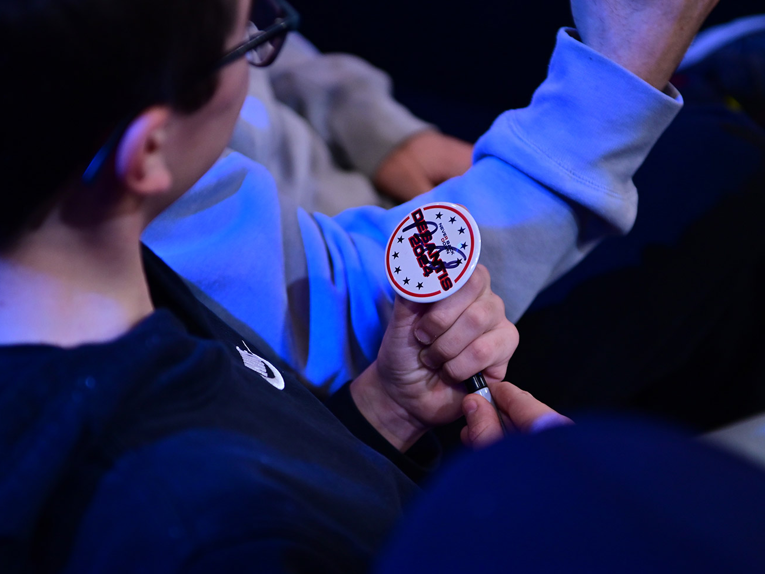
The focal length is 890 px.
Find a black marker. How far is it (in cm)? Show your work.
Position in the image: (486, 394)
Edge pixels: (472, 377), (508, 431)
Size in the image = √((508 - 472)² + (431 - 377)²) = 65 px
Actual size ≈ 4.8 cm
Distance from the camera = focal length × actual size / size in the image = 890 × 4.8 / 65 = 65.7 cm
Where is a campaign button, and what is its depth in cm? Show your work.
Position in the image: (433, 251)
Edge pixels: (400, 295), (466, 209)
Size in the image = √((466 - 400)² + (295 - 209)²) = 108 px
Actual size ≈ 7.6 cm
Distance from the camera = focal length × actual size / size in the image = 890 × 7.6 / 108 = 62.6 cm
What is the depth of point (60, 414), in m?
0.438
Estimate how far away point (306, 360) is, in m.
0.741
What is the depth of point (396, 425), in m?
0.697
